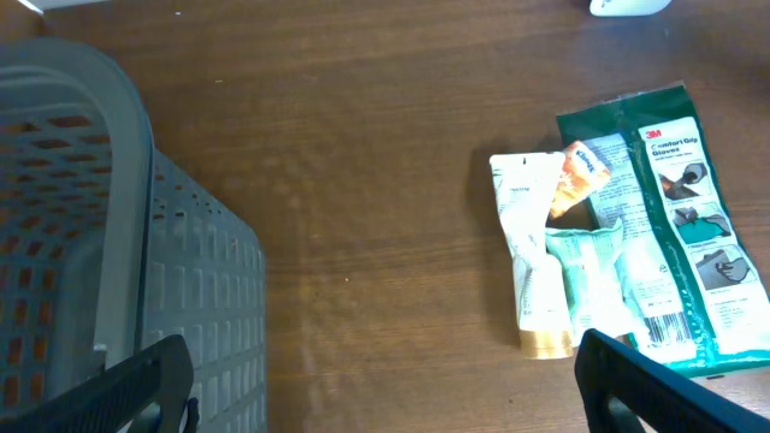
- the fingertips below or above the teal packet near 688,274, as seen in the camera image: below
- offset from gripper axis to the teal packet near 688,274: 30 cm right, 15 cm down
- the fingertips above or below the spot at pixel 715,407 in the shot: above
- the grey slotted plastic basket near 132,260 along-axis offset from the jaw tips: 7 cm
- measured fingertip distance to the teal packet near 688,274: 42 cm
